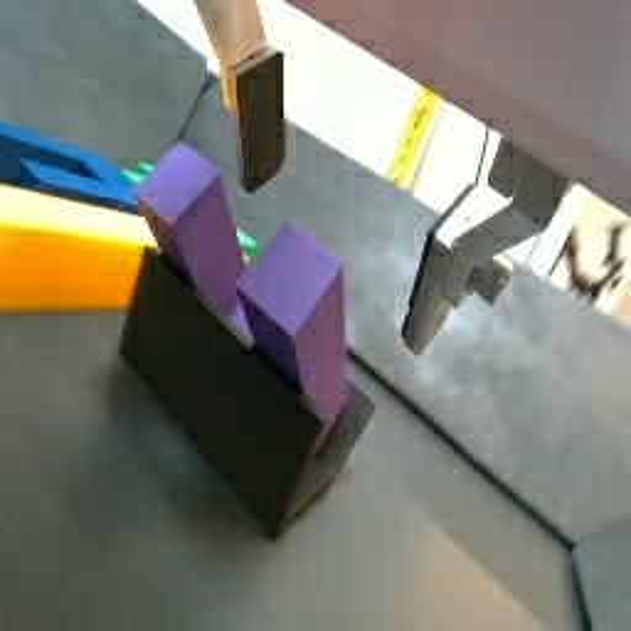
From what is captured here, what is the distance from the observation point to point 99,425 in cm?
16.7

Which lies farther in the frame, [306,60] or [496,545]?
[306,60]

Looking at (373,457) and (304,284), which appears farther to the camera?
(373,457)

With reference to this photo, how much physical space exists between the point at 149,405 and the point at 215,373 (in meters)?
0.041

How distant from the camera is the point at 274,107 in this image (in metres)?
0.148

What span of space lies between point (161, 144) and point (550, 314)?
51.3 cm

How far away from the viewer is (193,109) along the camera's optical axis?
0.604 meters

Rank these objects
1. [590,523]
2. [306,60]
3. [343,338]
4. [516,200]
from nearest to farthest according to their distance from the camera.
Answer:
1. [516,200]
2. [343,338]
3. [590,523]
4. [306,60]

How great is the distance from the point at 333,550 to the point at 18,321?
176 mm

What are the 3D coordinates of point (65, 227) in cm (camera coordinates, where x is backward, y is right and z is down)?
(-20.0, -12.7, -3.5)

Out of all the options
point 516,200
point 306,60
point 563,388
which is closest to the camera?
point 516,200

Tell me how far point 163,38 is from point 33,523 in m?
0.581

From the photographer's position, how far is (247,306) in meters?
0.150

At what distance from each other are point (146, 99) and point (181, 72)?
0.092 m

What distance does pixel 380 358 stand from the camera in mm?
392

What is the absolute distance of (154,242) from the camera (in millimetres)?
250

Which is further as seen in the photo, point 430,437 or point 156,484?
point 430,437

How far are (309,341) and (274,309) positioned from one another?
0.017m

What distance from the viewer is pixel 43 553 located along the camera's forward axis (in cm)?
11.7

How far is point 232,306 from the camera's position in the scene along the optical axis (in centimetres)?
22.1

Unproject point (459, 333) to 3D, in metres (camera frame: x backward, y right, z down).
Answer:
(-0.398, 0.157, 0.012)

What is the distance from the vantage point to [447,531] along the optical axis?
0.241m

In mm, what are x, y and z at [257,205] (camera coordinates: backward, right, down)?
(-501, -65, -110)
